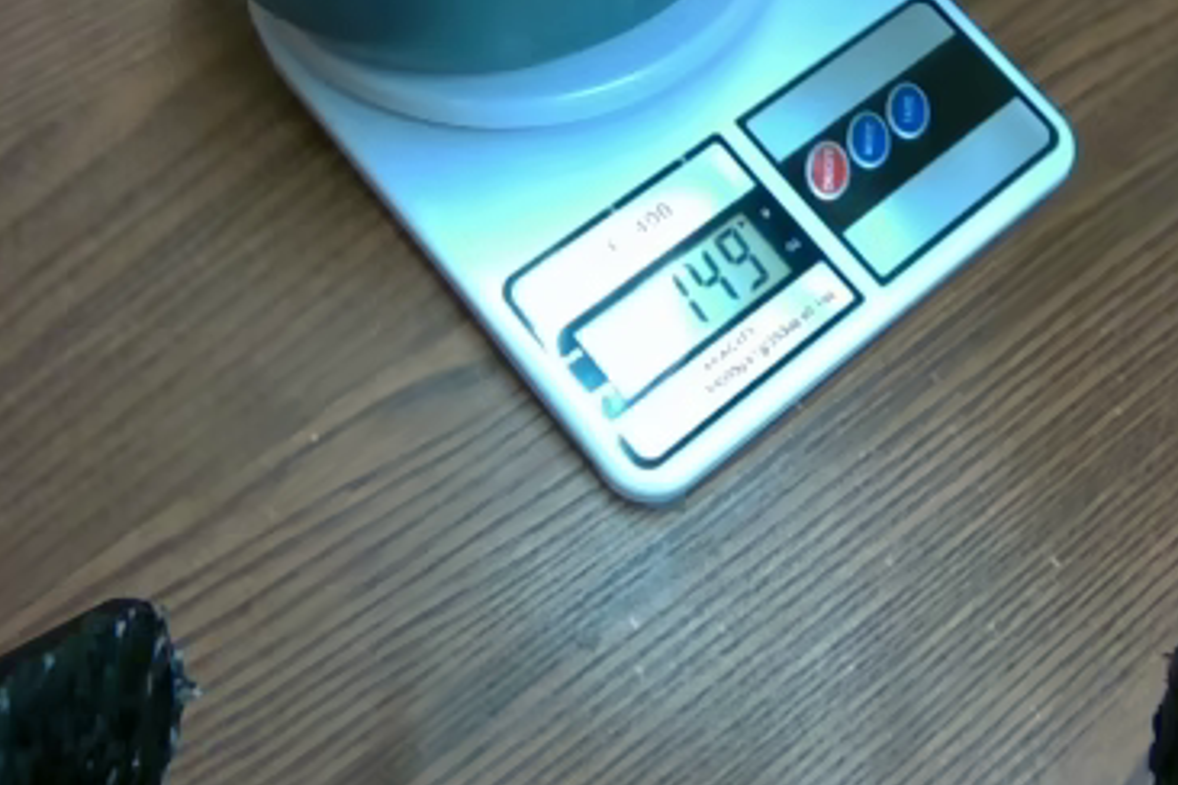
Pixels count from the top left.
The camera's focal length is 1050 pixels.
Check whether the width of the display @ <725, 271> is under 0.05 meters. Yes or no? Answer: Yes
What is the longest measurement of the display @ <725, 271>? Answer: Approx. 0.051 meters
